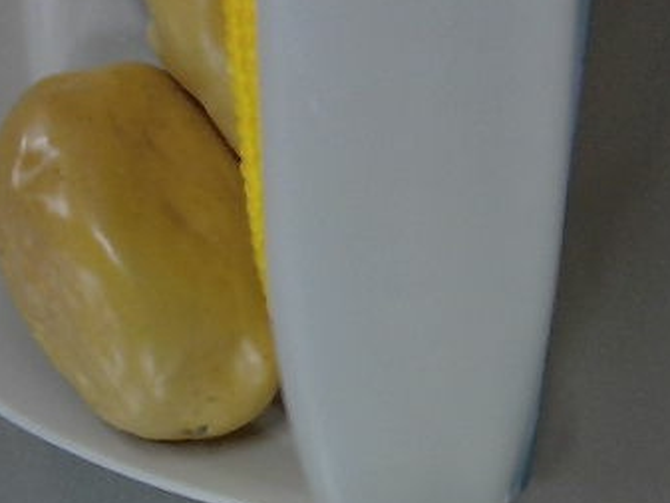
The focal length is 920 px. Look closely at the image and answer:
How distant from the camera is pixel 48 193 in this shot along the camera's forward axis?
195 mm

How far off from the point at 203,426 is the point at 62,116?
0.075 metres

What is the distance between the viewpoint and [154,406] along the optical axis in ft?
0.651

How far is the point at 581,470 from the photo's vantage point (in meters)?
0.203

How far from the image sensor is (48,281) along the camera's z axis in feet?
0.654

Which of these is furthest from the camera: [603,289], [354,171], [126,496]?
[126,496]

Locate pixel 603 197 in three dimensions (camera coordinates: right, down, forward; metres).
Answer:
(0.055, -0.011, 0.192)

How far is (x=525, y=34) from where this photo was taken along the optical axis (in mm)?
90

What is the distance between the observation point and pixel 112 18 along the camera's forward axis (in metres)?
0.248

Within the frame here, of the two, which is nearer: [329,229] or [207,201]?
[329,229]

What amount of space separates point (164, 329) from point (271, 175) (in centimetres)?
10.4

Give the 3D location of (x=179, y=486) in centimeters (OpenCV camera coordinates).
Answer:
(-3.5, 5.3, 20.5)

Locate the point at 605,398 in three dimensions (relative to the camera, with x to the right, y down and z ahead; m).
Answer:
(0.058, 0.032, 0.198)

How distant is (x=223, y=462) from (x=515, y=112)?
0.144 meters

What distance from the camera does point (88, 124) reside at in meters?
0.197

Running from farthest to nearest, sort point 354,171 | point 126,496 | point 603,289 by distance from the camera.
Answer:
1. point 126,496
2. point 603,289
3. point 354,171

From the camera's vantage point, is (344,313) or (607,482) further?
(607,482)

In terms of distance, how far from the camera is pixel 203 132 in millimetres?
208

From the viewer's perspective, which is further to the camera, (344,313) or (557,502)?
(557,502)

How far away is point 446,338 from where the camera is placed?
94mm

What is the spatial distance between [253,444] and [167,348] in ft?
0.133
